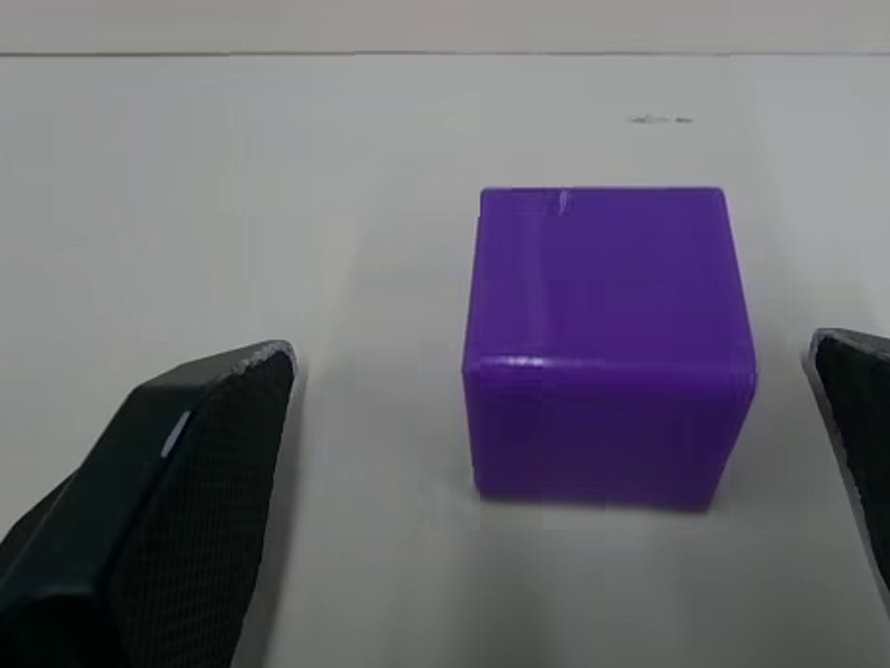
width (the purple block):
0.030 meters
